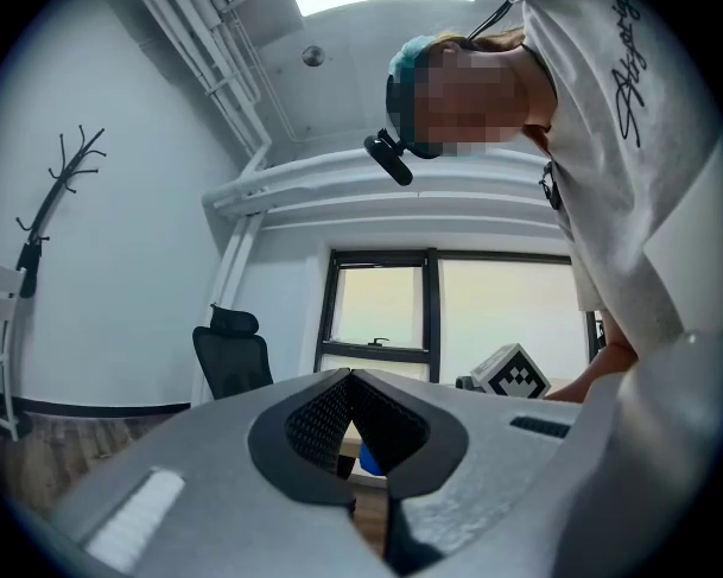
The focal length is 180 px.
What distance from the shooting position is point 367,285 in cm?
161.0

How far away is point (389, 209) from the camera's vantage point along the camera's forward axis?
1.405 m

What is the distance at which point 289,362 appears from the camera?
1.171 m

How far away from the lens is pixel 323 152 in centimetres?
168.4

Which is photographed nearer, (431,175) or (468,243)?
(431,175)

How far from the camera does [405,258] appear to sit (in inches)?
61.28

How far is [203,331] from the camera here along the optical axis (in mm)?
671

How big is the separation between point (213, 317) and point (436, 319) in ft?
4.721

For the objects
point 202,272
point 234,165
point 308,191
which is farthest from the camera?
point 234,165

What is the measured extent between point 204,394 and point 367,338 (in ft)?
4.629

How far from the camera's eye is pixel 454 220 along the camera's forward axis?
1279 millimetres

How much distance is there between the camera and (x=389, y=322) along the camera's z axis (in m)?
1.478

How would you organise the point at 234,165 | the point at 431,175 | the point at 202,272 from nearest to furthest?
1. the point at 431,175
2. the point at 202,272
3. the point at 234,165

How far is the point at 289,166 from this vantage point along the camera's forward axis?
1023 millimetres

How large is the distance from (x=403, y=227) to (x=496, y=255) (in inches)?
36.41

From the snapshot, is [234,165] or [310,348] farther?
[234,165]

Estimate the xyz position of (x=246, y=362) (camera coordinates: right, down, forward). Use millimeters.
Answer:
(-632, 417, 851)

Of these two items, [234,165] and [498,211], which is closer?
[498,211]

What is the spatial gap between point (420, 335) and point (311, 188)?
141.7 cm

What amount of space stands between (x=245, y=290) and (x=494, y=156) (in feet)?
6.998

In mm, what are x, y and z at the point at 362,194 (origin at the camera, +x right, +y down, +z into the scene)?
(14, -689, 1203)

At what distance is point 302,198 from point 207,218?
1032 millimetres

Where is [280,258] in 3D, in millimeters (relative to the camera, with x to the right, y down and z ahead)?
(-713, -271, 1481)
